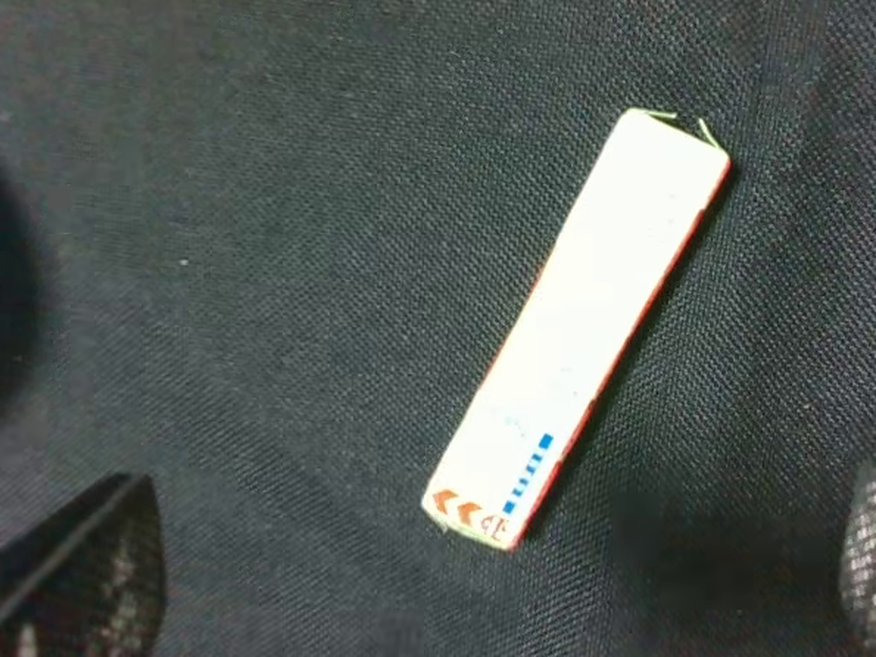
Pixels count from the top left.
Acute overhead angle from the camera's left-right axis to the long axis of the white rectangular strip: 64 degrees
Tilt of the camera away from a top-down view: 16 degrees
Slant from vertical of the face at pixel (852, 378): 90 degrees
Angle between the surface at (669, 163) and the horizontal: 1 degree
